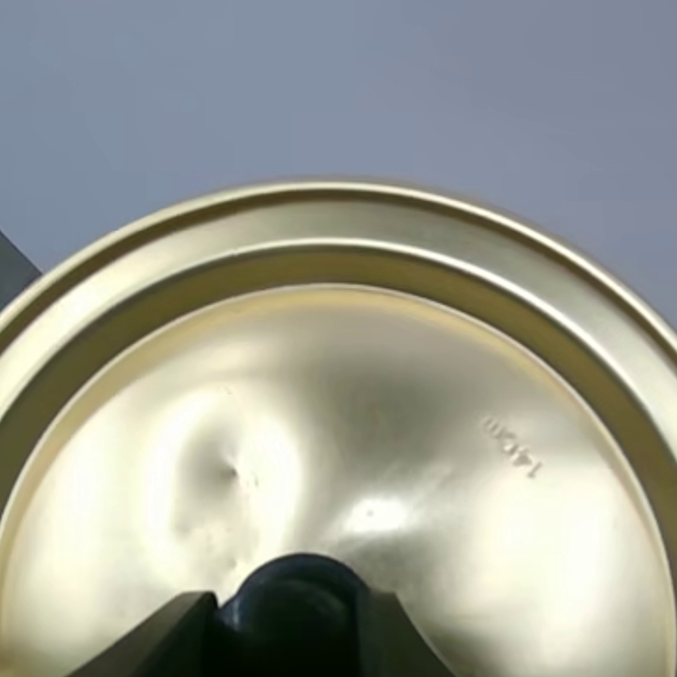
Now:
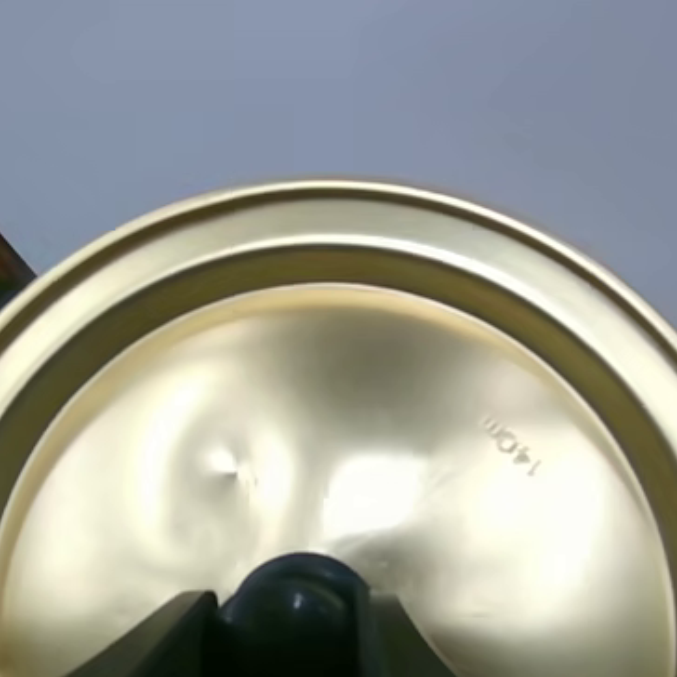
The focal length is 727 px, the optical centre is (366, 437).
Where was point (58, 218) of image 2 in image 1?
out of view
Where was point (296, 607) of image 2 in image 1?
moved
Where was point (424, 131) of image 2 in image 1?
out of view
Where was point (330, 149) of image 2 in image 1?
out of view
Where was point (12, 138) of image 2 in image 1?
out of view
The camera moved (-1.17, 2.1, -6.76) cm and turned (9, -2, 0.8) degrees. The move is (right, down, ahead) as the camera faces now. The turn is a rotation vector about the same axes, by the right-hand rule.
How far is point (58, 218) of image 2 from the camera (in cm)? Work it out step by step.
Match in image 1: out of view, so can't triangulate
Depth by eye ≈ 48.5 cm
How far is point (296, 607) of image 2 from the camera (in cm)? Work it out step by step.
Match in image 1: it moved, so can't triangulate
Depth by eye ≈ 11.6 cm
